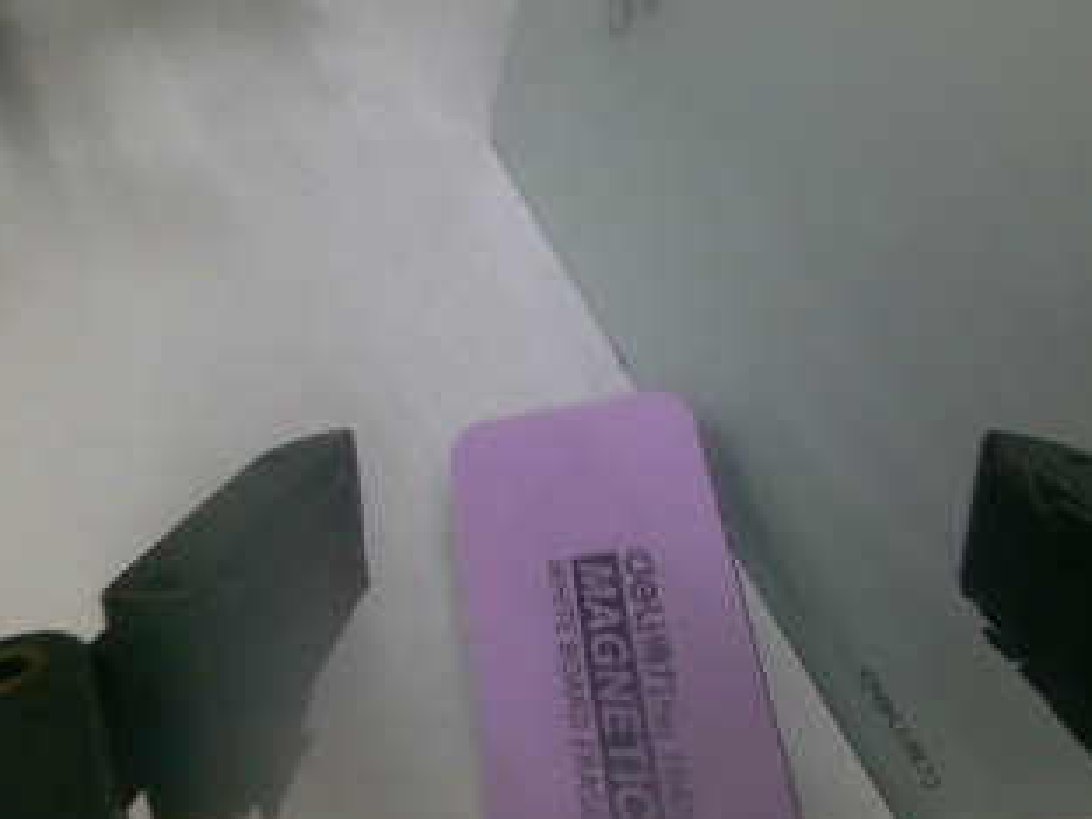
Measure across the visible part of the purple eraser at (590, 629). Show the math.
True span ≈ 4.9 cm
Edges: (472, 641), (744, 614)
Span in pixels = √((744 - 472)² + (641 - 614)²) = 273 px
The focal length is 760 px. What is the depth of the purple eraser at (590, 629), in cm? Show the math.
Distance = focal length · true span / span in pixels = 760 · 4.9 / 273 = 13.6 cm
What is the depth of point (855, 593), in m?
0.141
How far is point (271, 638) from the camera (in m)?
0.074
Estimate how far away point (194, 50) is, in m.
0.259
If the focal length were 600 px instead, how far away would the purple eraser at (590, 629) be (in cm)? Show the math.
Distance = focal length · true span / span in pixels = 600 · 4.9 / 273 = 10.8 cm
